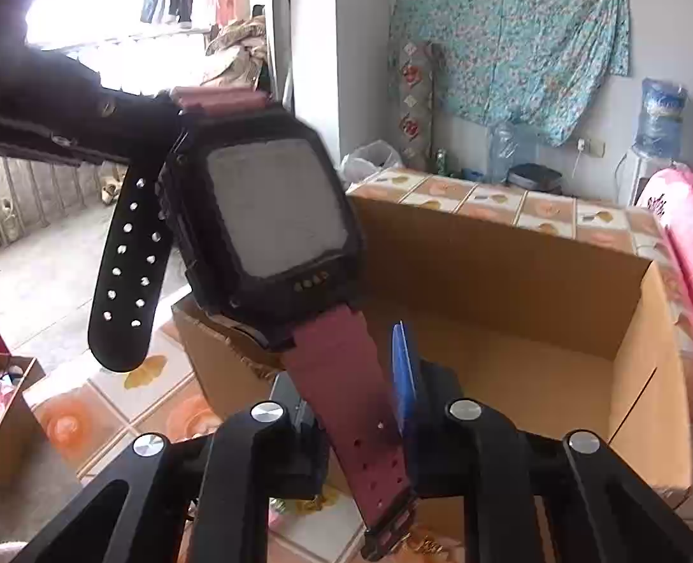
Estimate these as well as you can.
Between the point at (449,154) and the point at (676,333), the one closer to the camera is the point at (676,333).
Comparing how far the point at (474,135) and the point at (627,460) are from the camera, the nearer is the point at (627,460).
Measured from the camera, the point at (430,151) is 2086 mm away.
The point at (657,28) appears at a camera distance of 1169 mm.
The point at (676,333) and the point at (657,28) are 2100 mm apart.
From where the picture was taken, the point at (102,425) is about 273 mm away.
